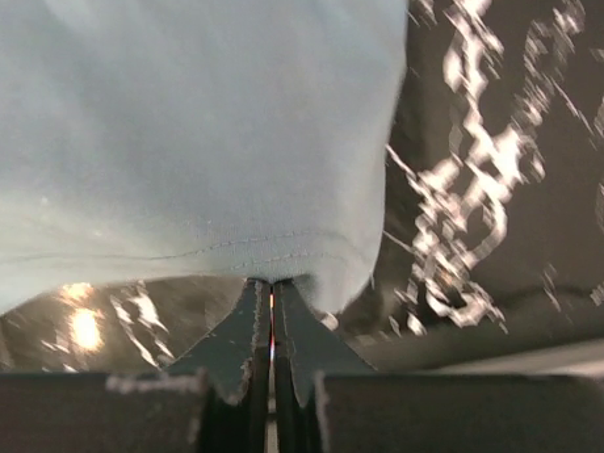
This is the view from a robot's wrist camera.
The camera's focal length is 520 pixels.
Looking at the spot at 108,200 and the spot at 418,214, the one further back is the spot at 418,214.
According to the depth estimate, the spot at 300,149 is 237 mm from the camera.
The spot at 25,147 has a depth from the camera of 216 mm.
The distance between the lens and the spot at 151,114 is 223 mm.
